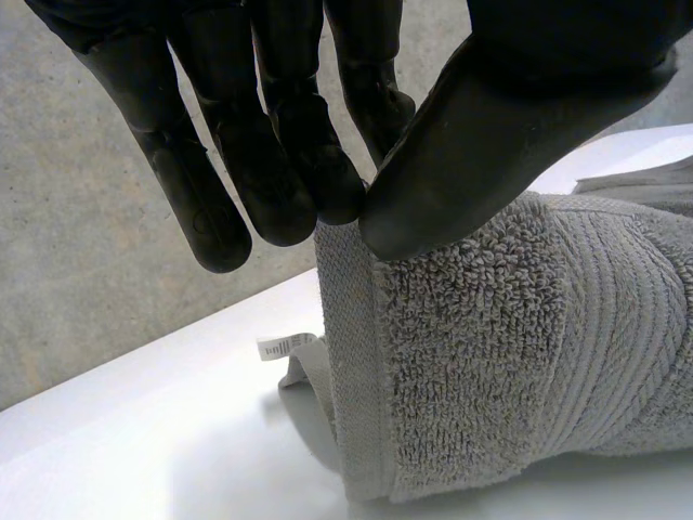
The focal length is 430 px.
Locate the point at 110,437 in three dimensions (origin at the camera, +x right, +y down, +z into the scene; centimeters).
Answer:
(-21.1, 15.5, 37.7)

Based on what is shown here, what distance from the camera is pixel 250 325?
0.531 metres

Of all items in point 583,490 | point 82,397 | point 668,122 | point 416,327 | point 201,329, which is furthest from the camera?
point 668,122

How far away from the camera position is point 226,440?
325mm

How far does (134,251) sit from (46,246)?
0.098 meters

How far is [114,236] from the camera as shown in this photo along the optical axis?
545mm

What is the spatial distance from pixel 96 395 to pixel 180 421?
0.554ft

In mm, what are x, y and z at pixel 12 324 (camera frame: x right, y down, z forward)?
(-406, 74, 511)

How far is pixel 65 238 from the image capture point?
0.521 meters

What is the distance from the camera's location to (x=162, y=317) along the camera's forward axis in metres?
0.589

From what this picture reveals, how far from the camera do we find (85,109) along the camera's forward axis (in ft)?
1.659

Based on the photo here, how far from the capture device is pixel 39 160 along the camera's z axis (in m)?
0.495

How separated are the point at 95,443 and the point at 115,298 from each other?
231 millimetres

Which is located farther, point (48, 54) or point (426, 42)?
point (426, 42)

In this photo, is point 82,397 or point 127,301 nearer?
point 82,397

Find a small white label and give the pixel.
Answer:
(287, 347)

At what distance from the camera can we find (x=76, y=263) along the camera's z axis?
53.1 centimetres

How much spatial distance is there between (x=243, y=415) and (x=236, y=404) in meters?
0.020
